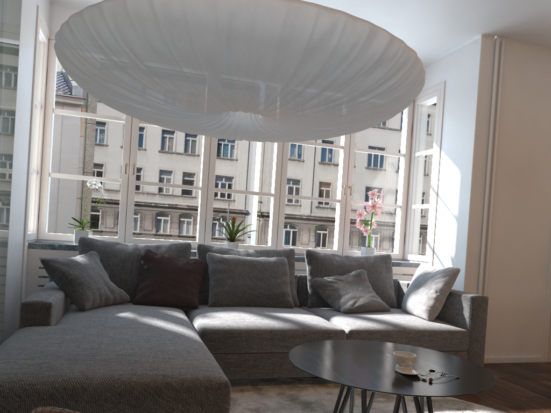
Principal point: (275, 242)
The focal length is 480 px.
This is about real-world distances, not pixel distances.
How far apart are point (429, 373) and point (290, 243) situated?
5264 centimetres

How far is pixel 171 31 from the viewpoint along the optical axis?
1.37m

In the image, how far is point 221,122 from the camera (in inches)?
83.2

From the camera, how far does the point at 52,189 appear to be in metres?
56.5

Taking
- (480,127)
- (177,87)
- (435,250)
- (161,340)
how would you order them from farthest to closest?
(435,250)
(480,127)
(161,340)
(177,87)

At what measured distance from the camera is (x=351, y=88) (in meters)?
1.61

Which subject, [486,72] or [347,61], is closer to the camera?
[347,61]

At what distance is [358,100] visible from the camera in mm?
1708

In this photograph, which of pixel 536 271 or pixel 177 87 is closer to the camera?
pixel 177 87

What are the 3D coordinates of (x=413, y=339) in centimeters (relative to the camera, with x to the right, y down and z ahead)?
(94, 66, 323)

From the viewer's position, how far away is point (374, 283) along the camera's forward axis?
4028mm

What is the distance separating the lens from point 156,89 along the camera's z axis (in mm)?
1659

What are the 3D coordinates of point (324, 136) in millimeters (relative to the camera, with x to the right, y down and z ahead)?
(230, -494, 2219)

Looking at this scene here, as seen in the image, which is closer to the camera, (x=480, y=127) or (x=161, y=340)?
(x=161, y=340)

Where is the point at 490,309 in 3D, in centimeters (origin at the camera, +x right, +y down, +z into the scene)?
(186, 58, 412)

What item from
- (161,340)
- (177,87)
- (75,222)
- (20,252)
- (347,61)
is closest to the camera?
(347,61)

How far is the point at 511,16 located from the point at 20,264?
13.5 feet

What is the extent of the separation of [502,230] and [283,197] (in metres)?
1.97

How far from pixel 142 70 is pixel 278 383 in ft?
7.29

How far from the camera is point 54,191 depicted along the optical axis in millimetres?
56535

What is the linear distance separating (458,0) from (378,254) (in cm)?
235

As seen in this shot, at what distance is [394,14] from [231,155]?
55114 millimetres

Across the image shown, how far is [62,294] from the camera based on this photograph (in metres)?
2.90
